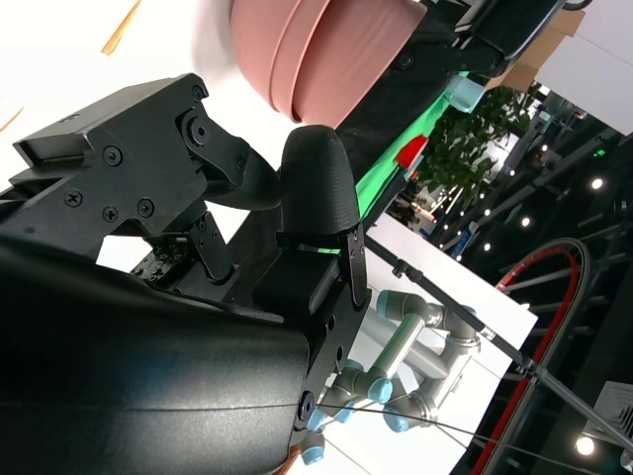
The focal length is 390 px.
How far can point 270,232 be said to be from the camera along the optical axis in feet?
3.008

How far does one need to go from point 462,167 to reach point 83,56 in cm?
342.9

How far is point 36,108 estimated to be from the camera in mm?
189

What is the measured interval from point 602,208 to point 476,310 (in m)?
2.675

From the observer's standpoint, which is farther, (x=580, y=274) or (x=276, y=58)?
(x=580, y=274)

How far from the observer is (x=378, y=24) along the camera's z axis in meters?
0.264

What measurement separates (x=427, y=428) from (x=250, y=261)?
3.963 ft

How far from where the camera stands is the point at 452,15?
3.090ft

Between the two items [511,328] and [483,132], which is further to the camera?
[483,132]

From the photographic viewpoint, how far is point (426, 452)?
1.612 m

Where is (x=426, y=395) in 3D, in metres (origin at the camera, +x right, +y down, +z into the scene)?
(0.409, 0.591, 1.481)

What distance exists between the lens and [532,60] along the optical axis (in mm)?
1688

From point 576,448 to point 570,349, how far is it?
0.899 meters

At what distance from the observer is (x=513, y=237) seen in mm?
4499

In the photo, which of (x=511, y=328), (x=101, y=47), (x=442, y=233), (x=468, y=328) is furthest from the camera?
(x=442, y=233)

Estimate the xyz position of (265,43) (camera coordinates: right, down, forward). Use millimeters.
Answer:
(-38, -138, 271)

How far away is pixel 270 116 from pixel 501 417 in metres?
3.336

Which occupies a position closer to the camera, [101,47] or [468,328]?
[101,47]

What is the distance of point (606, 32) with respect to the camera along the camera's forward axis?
161.2cm

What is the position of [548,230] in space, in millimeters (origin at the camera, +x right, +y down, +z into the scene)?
(2495, -113, 4218)

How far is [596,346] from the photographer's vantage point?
2.743m

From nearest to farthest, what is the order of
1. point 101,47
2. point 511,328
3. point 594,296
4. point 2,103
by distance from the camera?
1. point 2,103
2. point 101,47
3. point 511,328
4. point 594,296

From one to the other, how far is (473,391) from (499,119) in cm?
236.7
